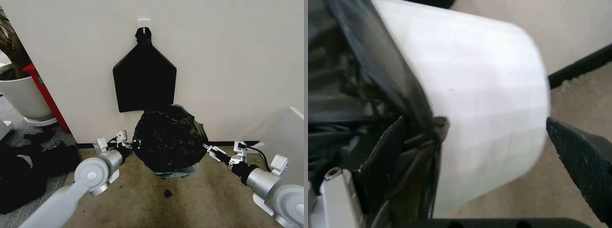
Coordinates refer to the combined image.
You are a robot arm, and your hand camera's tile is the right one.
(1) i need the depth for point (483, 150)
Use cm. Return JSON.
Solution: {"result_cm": 15.7}
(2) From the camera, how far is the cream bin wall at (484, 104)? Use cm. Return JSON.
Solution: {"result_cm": 15.4}
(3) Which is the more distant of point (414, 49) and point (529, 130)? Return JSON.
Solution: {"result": "point (529, 130)"}
